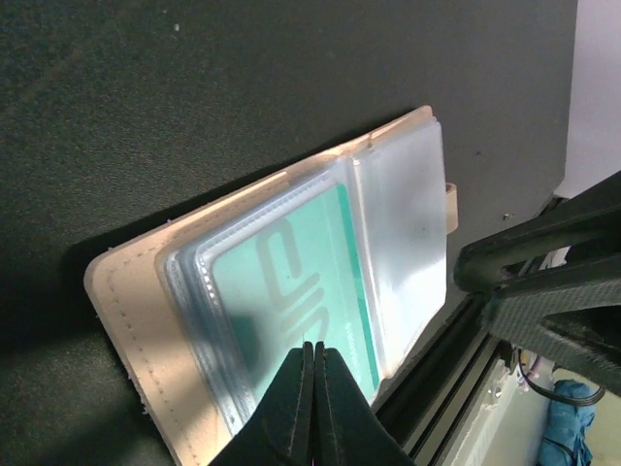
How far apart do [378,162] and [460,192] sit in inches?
4.46

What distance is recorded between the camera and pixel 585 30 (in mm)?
511

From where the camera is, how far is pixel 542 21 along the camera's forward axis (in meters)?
0.355

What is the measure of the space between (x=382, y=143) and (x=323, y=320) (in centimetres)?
6.8

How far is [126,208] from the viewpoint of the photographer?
79 mm

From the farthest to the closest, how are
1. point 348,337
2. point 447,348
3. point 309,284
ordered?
point 447,348 > point 348,337 > point 309,284

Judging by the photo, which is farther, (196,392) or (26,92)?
(196,392)

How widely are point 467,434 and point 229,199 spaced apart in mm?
271

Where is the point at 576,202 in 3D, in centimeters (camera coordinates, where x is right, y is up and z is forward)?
(9.4, 1.2, 13.4)

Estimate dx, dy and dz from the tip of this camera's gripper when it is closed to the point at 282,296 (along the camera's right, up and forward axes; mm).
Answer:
(-8, 17, 8)

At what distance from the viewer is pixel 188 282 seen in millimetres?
83

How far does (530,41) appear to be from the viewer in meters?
0.323

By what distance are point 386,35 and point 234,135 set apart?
0.089m

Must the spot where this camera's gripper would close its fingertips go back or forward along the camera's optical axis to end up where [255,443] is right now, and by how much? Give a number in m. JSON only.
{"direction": "back", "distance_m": 0.043}

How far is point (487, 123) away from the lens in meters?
0.256

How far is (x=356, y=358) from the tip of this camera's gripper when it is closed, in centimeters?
4.7

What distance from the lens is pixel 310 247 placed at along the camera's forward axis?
0.364 ft

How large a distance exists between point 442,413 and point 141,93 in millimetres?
246

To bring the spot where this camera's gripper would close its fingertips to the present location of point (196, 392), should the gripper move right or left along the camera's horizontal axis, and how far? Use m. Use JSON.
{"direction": "left", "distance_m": 0.028}

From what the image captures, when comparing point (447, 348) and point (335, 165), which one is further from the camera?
point (447, 348)

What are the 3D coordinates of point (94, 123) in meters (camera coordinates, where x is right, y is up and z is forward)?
(-0.042, 0.022, 0.073)

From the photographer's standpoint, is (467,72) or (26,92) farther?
(467,72)

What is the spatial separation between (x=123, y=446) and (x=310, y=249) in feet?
0.216

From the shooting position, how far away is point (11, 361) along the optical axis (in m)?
0.067

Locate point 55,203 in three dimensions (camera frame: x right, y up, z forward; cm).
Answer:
(-4.7, 0.6, 6.9)

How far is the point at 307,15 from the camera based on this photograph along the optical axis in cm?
11.4

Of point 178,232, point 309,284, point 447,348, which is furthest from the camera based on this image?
point 447,348
